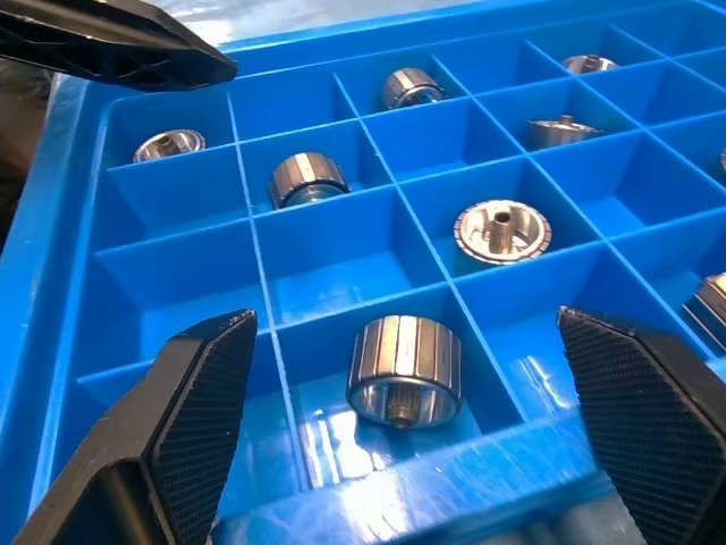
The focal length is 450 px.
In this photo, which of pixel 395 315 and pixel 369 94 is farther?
pixel 369 94

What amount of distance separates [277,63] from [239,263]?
105 mm

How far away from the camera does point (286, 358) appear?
143 millimetres

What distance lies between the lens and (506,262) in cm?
15.6

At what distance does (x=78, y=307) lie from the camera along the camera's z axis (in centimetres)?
12.7

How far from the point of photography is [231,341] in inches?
3.43

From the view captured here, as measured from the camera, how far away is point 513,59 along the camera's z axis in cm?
24.3

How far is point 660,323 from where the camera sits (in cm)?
13.2

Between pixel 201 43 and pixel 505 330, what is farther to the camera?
pixel 505 330

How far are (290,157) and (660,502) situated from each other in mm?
161

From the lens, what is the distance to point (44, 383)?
0.350 feet

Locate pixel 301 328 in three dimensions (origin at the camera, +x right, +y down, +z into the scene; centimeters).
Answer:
(-1.8, 1.7, 13.5)

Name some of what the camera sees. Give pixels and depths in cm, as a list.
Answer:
- ribbed roller (404,369): 12.4 cm

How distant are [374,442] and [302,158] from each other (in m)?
0.113

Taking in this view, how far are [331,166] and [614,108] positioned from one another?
12.7 cm

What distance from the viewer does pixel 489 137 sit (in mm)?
201

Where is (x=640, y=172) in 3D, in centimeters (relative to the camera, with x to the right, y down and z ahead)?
(11.9, -4.2, 19.1)

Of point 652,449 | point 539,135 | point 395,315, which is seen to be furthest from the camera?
point 539,135
